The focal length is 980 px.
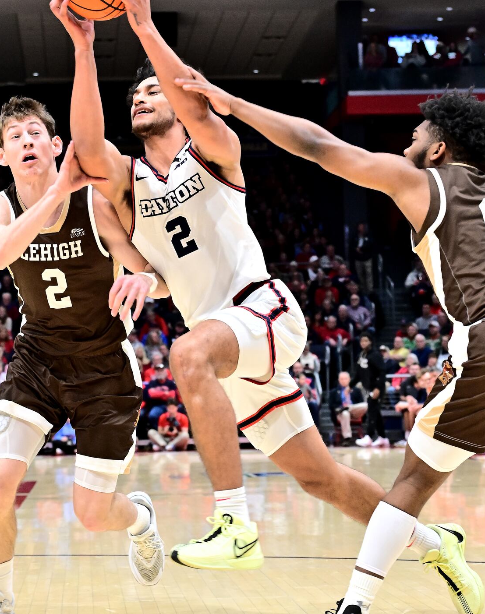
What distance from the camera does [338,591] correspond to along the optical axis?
516 centimetres

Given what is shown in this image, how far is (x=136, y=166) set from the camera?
4.64 m

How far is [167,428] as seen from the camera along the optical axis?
14877 mm

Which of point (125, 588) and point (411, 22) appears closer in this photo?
point (125, 588)

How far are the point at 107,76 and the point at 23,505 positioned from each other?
21.4 meters

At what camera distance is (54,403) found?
181 inches

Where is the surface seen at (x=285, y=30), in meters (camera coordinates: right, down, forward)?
(1.12, -7.13, 24.97)

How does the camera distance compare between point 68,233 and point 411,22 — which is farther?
point 411,22

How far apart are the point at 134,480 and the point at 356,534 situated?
3.93 m

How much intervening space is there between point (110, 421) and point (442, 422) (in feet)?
5.08

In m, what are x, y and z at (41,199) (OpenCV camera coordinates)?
(-0.89, -0.48, 4.29)

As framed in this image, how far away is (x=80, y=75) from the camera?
4385 millimetres

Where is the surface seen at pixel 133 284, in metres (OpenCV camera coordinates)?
(-0.46, -0.10, 4.12)

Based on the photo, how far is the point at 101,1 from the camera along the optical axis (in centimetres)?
436

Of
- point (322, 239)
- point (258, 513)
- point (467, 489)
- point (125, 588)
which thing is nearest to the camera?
point (125, 588)

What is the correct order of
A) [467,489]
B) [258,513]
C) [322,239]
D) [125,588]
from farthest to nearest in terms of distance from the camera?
[322,239] → [467,489] → [258,513] → [125,588]

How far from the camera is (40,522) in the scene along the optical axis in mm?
7713

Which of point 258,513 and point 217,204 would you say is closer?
point 217,204

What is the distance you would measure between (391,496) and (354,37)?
65.9 ft

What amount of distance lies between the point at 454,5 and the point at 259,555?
22265 mm

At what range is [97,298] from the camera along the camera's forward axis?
15.2 ft

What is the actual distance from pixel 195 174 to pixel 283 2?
19319 mm

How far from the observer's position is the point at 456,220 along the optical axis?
157 inches
